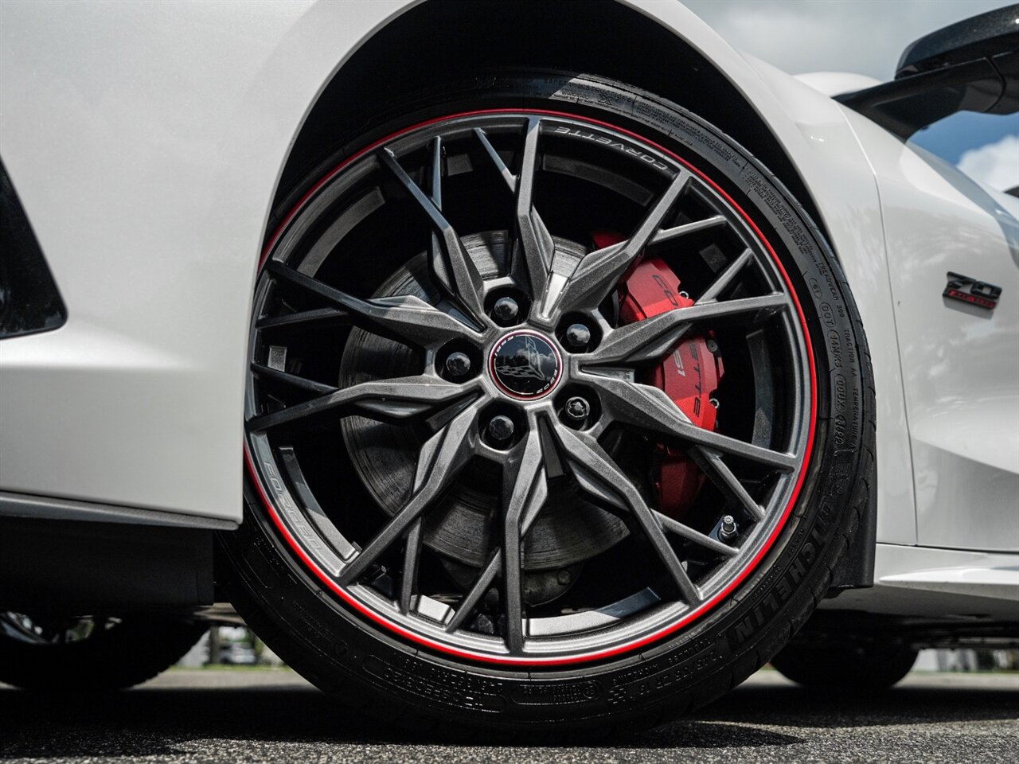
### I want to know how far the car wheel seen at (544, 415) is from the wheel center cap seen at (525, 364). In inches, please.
1.9 inches

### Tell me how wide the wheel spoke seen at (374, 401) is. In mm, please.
35 millimeters

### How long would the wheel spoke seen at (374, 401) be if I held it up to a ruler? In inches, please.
8.2 inches

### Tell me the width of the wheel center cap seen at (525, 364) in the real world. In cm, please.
6.5 centimeters

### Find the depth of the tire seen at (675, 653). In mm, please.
1267 millimeters

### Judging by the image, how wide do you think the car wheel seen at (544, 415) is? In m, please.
0.624 meters

